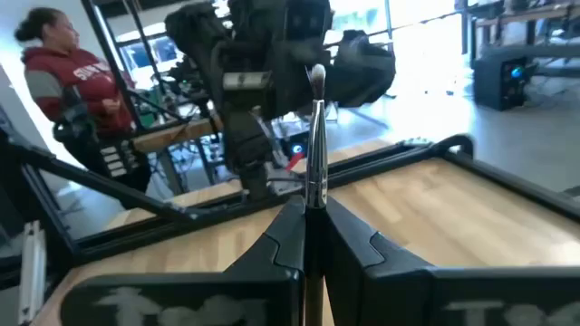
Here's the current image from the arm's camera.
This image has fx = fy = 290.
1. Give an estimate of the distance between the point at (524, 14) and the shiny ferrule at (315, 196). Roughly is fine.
374 cm
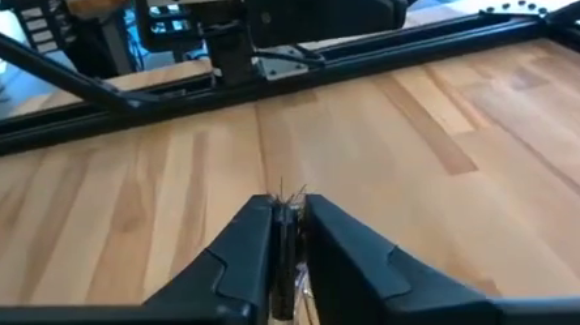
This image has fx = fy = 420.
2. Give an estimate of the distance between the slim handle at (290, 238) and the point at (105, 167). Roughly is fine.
39 cm
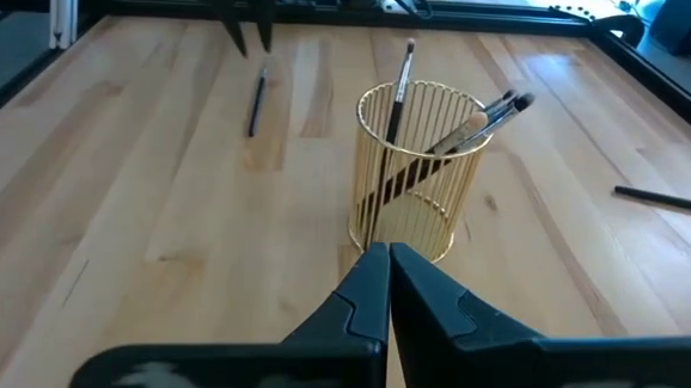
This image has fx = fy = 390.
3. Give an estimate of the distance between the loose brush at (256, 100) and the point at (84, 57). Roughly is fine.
23 cm
